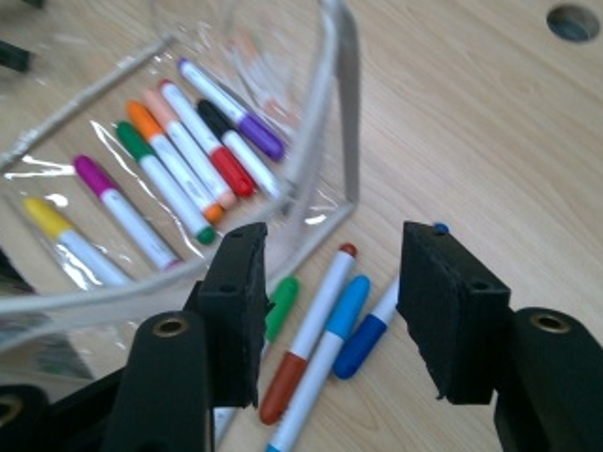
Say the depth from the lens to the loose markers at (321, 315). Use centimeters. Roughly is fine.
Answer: ~28 centimeters
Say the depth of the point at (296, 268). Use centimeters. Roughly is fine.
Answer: ~31 centimeters
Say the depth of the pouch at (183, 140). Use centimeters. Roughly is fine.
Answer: ~33 centimeters
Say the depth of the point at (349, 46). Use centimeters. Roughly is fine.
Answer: ~16 centimeters
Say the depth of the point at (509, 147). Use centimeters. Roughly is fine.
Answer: ~35 centimeters
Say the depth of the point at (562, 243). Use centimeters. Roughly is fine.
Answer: ~32 centimeters
